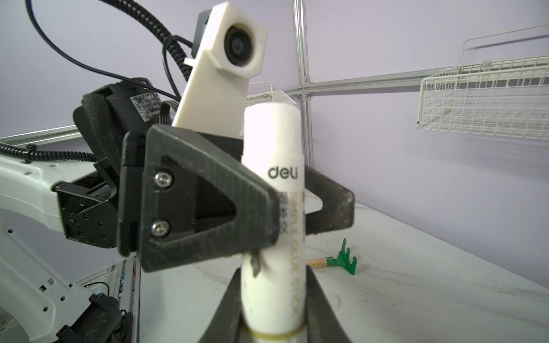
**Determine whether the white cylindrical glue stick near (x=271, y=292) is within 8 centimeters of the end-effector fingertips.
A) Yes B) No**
A) Yes

